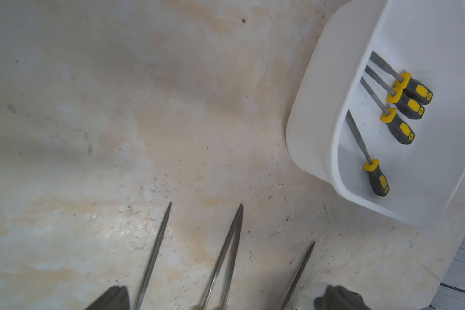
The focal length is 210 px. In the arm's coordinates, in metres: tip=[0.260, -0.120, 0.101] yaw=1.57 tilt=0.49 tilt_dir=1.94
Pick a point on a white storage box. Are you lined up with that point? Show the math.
White storage box: at (411, 20)
Going straight down, the gripper lands at: (169, 205)
Error right in the image ~ 0.212 m
Error up in the image ~ 0.139 m
Image right, in the arm's axes = (cos(yaw), sin(yaw)) = (cos(1.57), sin(1.57)) = (0.001, 1.000)
Image up, in the arm's axes = (-sin(yaw), cos(yaw)) = (-1.000, 0.001)
Move = error right * image right + error up * image up = 0.212 * (0.001, 1.000) + 0.139 * (-1.000, 0.001) = (-0.139, 0.212) m
New position = tip + move = (0.260, -0.120) + (-0.139, 0.212) = (0.121, 0.092) m
Length of the move = sqrt((-0.139)**2 + 0.212**2) = 0.254 m
Lined up (within 0.02 m)? 0.254 >= 0.02, so no
